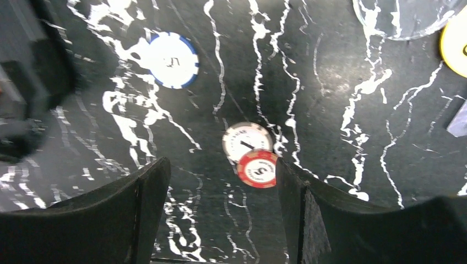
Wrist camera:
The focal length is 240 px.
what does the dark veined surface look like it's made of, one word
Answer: Marble
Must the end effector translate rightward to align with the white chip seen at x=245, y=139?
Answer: yes
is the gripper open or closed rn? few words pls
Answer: Open, fingers apart
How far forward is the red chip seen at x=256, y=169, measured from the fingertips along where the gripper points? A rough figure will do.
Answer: Depth-wise, along the approach, the red chip seen at x=256, y=169 lies in front of the fingers by 23 mm.
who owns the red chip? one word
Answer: Unknown
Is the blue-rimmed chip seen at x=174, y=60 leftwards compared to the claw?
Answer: yes
